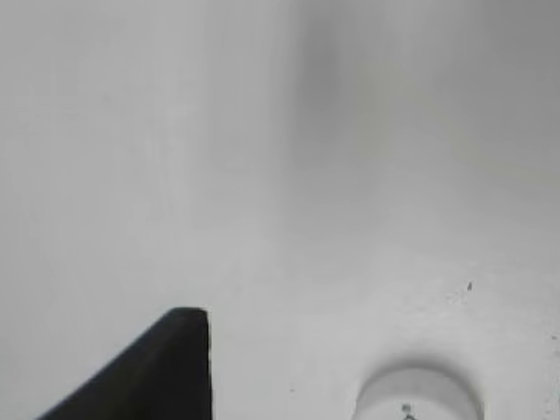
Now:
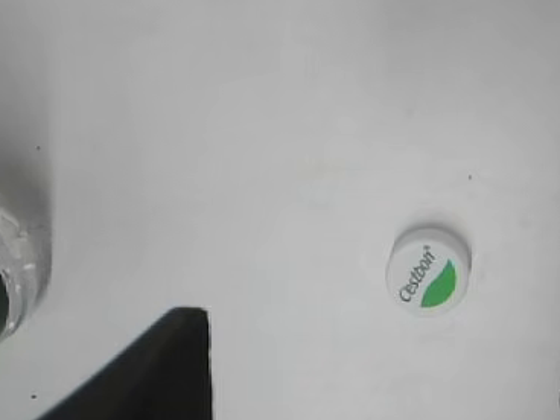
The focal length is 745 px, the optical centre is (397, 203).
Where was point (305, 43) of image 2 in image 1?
[183, 92]
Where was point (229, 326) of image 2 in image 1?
out of view
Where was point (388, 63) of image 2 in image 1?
[319, 113]
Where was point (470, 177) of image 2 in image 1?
[469, 285]
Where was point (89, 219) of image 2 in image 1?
out of view
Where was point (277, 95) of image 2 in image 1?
[150, 176]
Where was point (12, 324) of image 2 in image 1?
out of view
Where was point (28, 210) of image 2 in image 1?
out of view
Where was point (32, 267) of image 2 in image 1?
out of view
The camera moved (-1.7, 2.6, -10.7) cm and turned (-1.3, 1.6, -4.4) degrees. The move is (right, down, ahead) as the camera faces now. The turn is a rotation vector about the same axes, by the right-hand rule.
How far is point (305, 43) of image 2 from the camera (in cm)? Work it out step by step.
In image 1: (183, 92)
Lens distortion: small
Without the rotation = (183, 92) rotated by (1.3, -1.6, 4.4) degrees = (169, 57)
Shift in x = 169 - 305 = -136 px
Pixels from centre = 169 - 397 = -228 px
Depth = (focal length * move right - pixels from centre * move ahead) / shift = (745 * (-1.7) - (-228) * (-10.7)) / (-136) = (-1266.5 - 2439.6) / (-136) = -3706.1 / (-136) = 27.3 cm
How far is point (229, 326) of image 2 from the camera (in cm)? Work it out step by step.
In image 1: out of view, so can't triangulate
Estimated depth ≈ 31.1 cm
